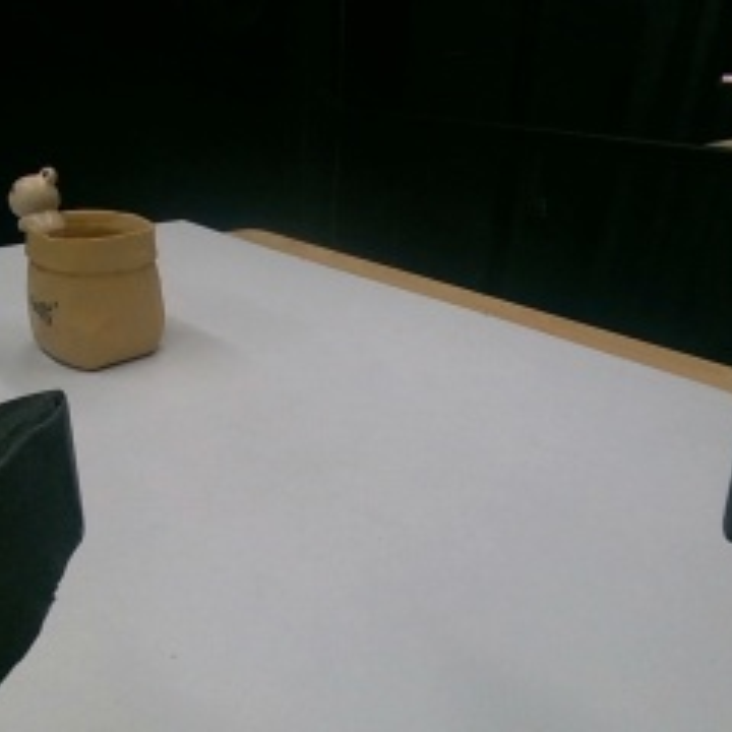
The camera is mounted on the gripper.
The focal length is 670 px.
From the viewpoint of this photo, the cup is 14.4 inches away.
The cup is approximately 2.9 inches in width.
